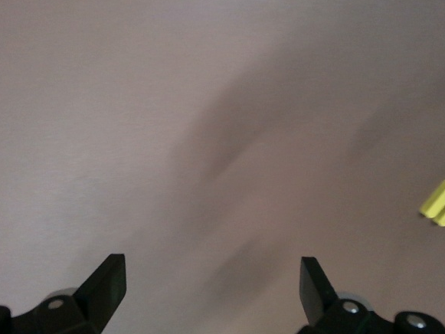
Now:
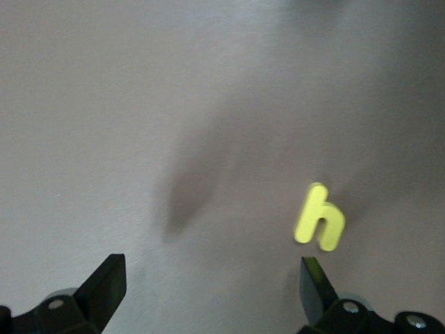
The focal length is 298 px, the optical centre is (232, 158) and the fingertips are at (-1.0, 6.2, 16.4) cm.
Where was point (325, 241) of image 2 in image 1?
[444, 219]
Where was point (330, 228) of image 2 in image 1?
out of view
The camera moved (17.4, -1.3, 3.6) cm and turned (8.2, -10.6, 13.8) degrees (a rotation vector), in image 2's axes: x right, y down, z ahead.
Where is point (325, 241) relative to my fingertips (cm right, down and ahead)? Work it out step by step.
In image 1: (444, 219)
Lens distortion: small
With the camera's turn undone = (444, 219) rotated by (-8.2, 10.6, -13.8) degrees = (566, 208)
Disparity in x = 566 - 325 = 241 px
Pixels from centre = 566 - 232 = 334 px
Depth = (focal length * move right - pixels from centre * move ahead) / disparity = (298 * 17.4 - 334 * 3.6) / 241 = (5185.2 - 1202.4) / 241 = 3982.8 / 241 = 16.5 cm
Right of the camera = (x - centre x) * depth / focal length = (325 - 232) * 16.5 / 298 = 5.1 cm
Down from the camera = (y - centre y) * depth / focal length = (241 - 158) * 16.5 / 298 = 4.6 cm
Offset = (right, down, depth) - fingertips = (5.1, 4.6, 16.5) - (-1.0, 6.2, 16.4) = (6.1, -1.6, 0.1) cm
Would the fingertips close on that exact spot? no
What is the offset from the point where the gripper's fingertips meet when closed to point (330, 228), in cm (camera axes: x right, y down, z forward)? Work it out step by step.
In image 1: out of view, so can't triangulate
Depth: about 16.2 cm
Right of the camera = (x - centre x) * depth / focal length = (330 - 232) * 16.2 / 298 = 5.3 cm
Down from the camera = (y - centre y) * depth / focal length = (228 - 158) * 16.2 / 298 = 3.8 cm
Offset = (right, down, depth) - fingertips = (5.3, 3.8, 16.2) - (-1.0, 6.2, 16.4) = (6.3, -2.4, -0.2) cm
Would the fingertips close on that exact spot? no
